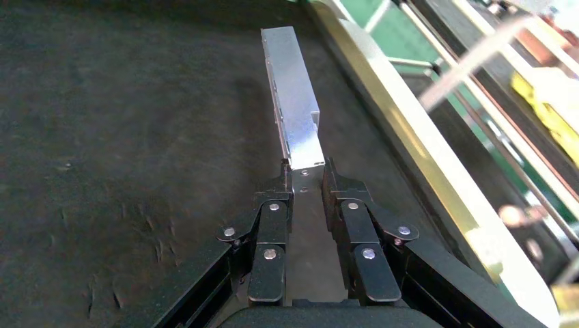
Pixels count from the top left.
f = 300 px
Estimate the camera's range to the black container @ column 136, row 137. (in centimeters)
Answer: Estimated at 19 centimeters.
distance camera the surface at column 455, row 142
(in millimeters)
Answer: It's about 1297 millimeters away.
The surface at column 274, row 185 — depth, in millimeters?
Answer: Roughly 144 millimeters from the viewpoint.
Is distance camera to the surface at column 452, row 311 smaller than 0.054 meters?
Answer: no
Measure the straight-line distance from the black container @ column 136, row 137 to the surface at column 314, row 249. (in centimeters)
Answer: roughly 14 centimeters
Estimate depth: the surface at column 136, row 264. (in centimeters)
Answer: Depth: 15 centimeters.
